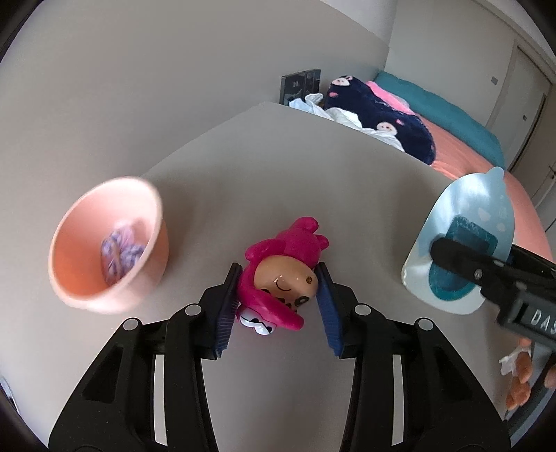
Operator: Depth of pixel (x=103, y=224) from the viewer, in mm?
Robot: Around 111mm.
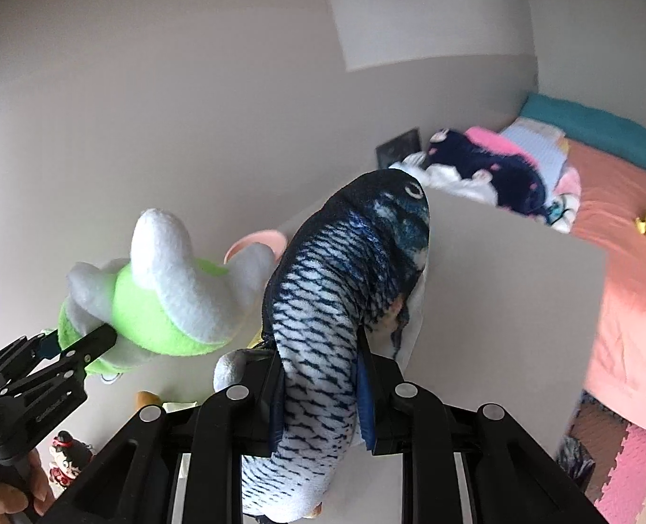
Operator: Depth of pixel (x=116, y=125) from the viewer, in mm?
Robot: Around 265mm.
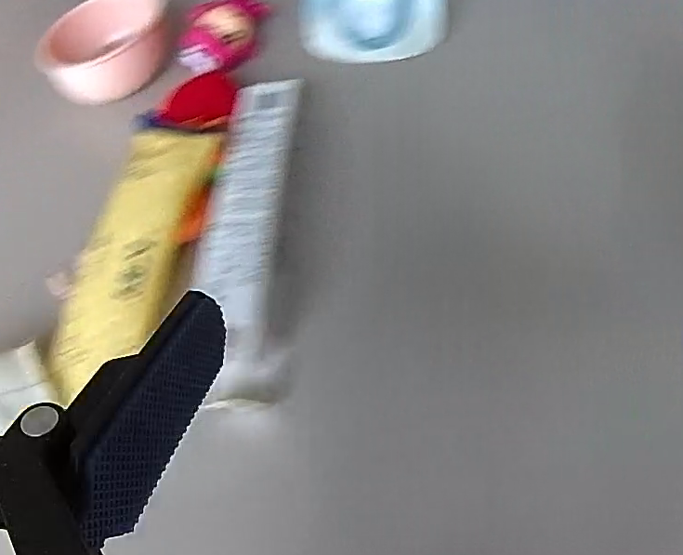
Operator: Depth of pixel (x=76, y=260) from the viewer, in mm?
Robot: Around 276mm.
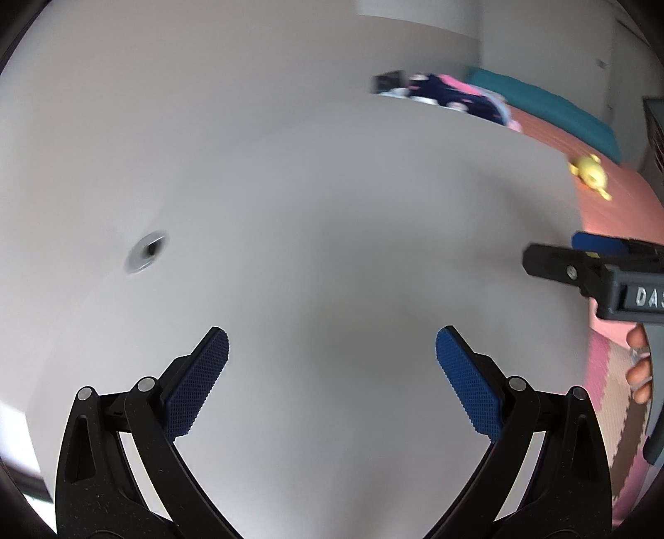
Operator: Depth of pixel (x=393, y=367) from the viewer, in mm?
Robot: Around 160mm.
